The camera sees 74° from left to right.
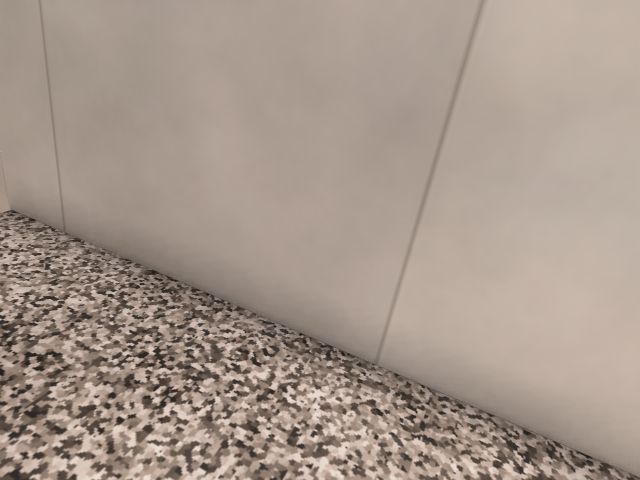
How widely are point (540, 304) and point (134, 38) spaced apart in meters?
0.30

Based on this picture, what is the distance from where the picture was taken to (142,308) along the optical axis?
310 millimetres

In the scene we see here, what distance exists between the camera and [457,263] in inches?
9.69

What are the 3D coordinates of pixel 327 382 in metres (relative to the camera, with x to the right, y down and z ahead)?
(0.005, 0.092, 0.274)

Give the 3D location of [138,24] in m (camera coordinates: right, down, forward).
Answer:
(-0.119, -0.141, 0.277)

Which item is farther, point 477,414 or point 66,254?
point 66,254

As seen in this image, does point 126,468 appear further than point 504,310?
No

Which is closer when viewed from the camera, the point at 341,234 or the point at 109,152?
the point at 341,234

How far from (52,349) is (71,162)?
16.3 centimetres

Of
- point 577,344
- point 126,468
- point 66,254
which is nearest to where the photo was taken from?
point 126,468

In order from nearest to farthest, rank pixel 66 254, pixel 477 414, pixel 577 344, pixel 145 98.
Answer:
pixel 577 344 < pixel 477 414 < pixel 145 98 < pixel 66 254

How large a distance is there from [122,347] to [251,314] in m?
0.09

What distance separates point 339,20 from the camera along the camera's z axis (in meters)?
0.23

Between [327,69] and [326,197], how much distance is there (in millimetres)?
75

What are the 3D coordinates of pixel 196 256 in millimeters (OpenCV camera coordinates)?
(-96, 13, 328)

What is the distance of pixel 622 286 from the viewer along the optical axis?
0.21m

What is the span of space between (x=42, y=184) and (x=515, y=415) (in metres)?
0.41

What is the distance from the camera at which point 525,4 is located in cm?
19.1

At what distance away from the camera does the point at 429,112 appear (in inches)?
8.81

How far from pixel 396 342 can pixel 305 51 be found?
0.19 m

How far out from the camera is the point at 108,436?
8.50 inches

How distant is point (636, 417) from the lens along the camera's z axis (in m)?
0.23

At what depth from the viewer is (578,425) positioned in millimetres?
251
